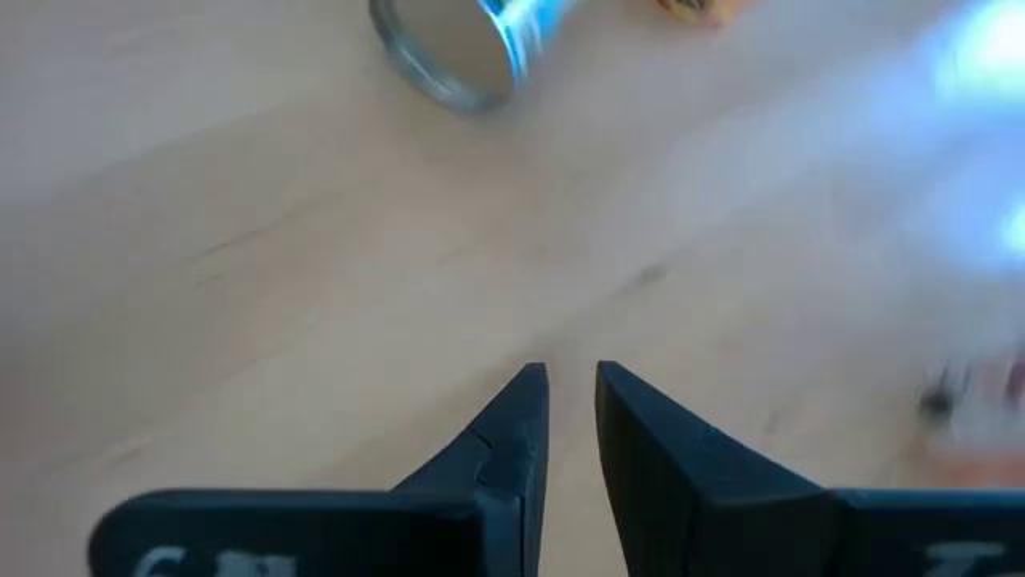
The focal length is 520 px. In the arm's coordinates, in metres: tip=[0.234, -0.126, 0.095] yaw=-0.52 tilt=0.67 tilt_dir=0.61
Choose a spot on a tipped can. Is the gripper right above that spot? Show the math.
Tipped can: at (465, 39)
Where the gripper would land: (457, 405)
Error right in the image: about -0.010 m
Error up in the image: about 0.134 m
Image right, in the arm's axes = (cos(yaw), sin(yaw)) = (cos(-0.52), sin(-0.52)) = (0.868, -0.497)
Image up, in the arm's axes = (-sin(yaw), cos(yaw)) = (0.497, 0.868)
Move = error right * image right + error up * image up = -0.010 * (0.868, -0.497) + 0.134 * (0.497, 0.868) = (0.058, 0.121) m
Goal = tip + move = (0.234, -0.126) + (0.058, 0.121) = (0.292, -0.005) m
Length of the move = sqrt(0.058^2 + 0.121^2) = 0.134 m
Lined up (within 0.02 m)? 0.134 >= 0.02, so no
